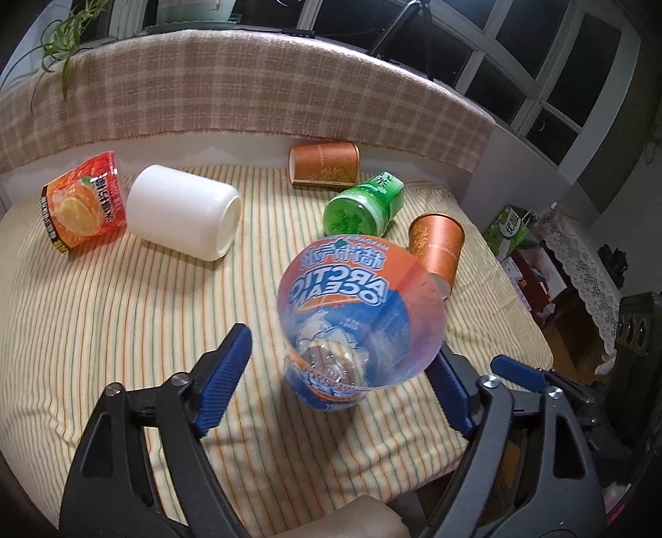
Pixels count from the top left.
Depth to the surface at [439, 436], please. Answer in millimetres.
176

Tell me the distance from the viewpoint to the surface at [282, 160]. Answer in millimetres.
348

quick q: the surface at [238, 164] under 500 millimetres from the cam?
Yes

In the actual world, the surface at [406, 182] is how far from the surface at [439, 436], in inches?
15.7

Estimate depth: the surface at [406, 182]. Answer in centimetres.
43.4

